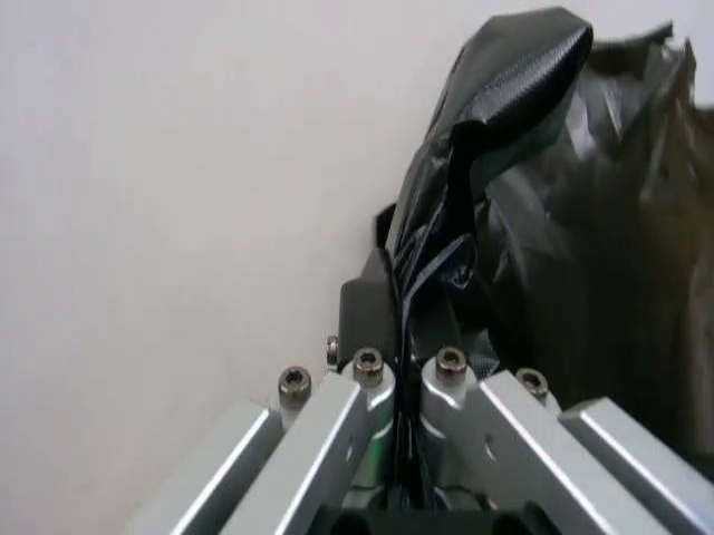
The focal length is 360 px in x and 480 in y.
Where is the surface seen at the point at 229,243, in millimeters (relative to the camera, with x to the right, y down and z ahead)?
(-148, -24, 424)

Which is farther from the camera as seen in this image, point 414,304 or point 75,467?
point 75,467

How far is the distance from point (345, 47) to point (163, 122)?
0.202 meters

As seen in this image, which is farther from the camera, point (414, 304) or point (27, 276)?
point (27, 276)

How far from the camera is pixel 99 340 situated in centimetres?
42.2

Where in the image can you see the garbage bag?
[491, 156]

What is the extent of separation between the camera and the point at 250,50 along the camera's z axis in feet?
1.234

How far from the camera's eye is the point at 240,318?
0.450 metres

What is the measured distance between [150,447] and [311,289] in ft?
0.874

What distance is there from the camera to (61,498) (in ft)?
1.530

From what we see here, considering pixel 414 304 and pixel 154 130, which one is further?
pixel 154 130

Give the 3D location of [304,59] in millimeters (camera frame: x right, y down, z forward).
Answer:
(-56, -171, 388)

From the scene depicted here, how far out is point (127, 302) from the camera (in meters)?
0.417

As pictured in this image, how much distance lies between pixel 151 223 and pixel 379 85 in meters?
0.282

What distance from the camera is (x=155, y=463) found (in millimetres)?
480

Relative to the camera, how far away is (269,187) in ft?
1.366

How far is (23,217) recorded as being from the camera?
1.225ft

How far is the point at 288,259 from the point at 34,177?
0.874 ft
